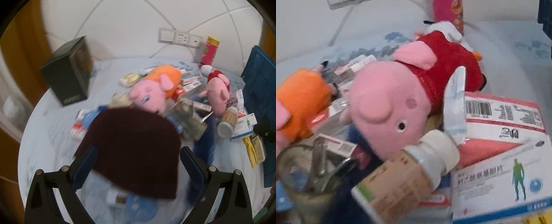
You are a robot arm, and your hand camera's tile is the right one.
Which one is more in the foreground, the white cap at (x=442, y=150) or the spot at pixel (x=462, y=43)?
The white cap at (x=442, y=150)
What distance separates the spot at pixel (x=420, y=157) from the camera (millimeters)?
201 millimeters
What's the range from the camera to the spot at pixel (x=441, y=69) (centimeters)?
26.7 centimeters
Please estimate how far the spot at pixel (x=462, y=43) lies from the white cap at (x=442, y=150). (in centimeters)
24.8 centimeters
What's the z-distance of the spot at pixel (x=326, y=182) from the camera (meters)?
0.231 meters
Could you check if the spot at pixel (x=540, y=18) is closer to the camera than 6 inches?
No
